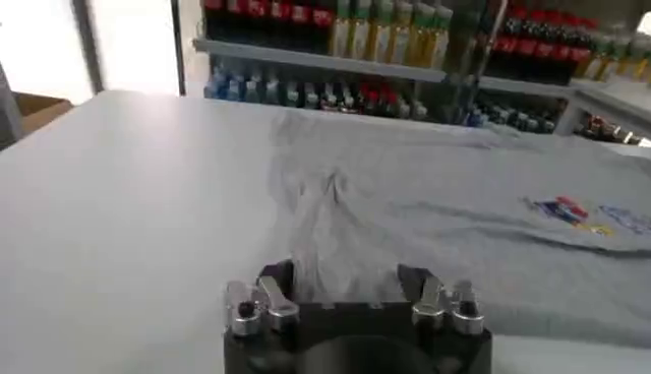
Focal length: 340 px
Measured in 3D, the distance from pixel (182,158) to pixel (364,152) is 20.0 cm.
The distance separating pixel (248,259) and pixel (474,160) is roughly 32.0 cm.
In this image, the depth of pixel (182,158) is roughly 33.7 cm.
